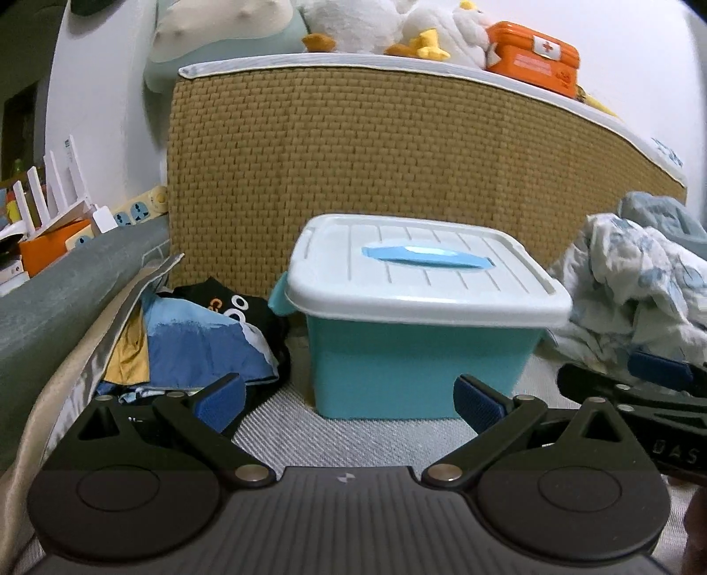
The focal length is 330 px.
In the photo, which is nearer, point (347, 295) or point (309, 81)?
point (347, 295)

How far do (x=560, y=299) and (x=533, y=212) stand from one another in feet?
0.974

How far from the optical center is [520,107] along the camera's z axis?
0.422 meters

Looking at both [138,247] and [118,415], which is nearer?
[118,415]

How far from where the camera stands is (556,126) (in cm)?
43.1

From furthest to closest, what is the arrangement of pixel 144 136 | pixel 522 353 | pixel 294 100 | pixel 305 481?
pixel 144 136, pixel 294 100, pixel 522 353, pixel 305 481

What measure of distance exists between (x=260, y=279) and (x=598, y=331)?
505 millimetres

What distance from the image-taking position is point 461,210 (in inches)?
18.77

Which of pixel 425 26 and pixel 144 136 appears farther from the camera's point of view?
pixel 144 136

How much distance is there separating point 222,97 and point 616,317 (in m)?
0.638

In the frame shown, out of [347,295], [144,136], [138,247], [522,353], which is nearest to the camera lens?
[347,295]

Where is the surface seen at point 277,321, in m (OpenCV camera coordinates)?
(-0.101, 0.035, 0.457)

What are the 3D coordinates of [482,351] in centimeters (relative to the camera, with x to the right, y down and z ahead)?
(12.0, 5.0, 28.0)

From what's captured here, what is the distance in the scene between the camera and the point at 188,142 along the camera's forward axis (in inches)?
16.72

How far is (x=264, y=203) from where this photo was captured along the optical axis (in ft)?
1.529

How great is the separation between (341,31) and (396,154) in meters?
0.257

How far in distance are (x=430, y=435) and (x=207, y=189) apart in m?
0.453

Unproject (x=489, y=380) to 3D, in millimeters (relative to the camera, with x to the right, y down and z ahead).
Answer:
(139, 83, 301)

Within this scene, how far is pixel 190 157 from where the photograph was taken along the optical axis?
0.434 m

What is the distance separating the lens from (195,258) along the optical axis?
490 millimetres

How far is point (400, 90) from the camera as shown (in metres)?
0.418

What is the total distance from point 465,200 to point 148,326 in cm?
46.6

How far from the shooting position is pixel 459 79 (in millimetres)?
408
